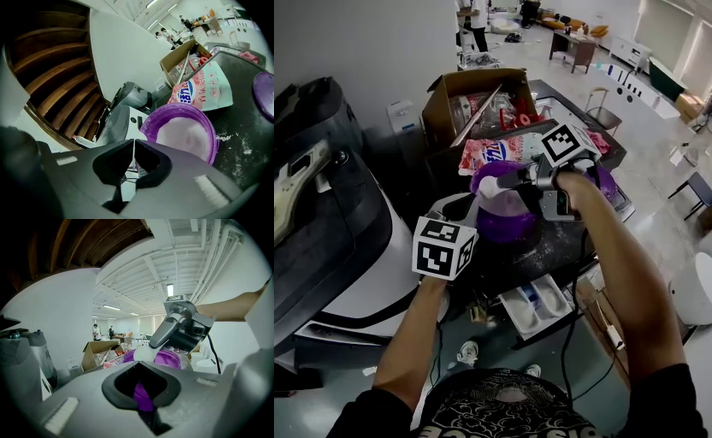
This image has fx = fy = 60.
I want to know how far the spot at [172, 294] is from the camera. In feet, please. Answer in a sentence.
That's 6.3 ft.
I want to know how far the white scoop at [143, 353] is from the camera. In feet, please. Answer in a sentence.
That's 0.4 ft.
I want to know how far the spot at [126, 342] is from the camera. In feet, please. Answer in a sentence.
That's 14.3 ft.
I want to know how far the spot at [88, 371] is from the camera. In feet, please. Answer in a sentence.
That's 0.9 ft.
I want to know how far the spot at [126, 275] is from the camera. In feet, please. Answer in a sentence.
That's 4.9 ft.
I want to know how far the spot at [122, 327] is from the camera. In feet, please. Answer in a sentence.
That's 16.1 ft.
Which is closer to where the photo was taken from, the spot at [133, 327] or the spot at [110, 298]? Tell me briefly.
The spot at [110, 298], I think.
